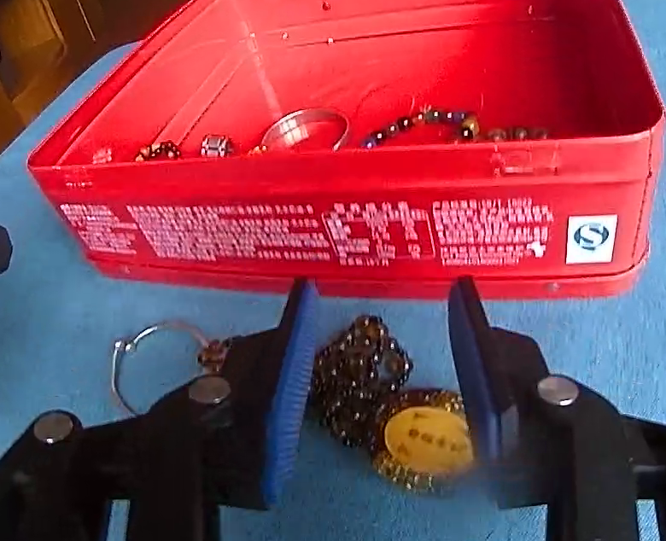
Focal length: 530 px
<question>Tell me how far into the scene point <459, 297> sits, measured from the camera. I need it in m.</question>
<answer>0.107 m.</answer>
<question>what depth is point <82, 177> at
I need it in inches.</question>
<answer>7.4 in.</answer>
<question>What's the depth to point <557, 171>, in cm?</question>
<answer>13.0 cm.</answer>
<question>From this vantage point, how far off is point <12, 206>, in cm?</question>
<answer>32.5 cm.</answer>
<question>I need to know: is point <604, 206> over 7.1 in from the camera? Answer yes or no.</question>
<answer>No.</answer>
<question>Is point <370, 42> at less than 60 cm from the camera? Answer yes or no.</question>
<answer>Yes.</answer>
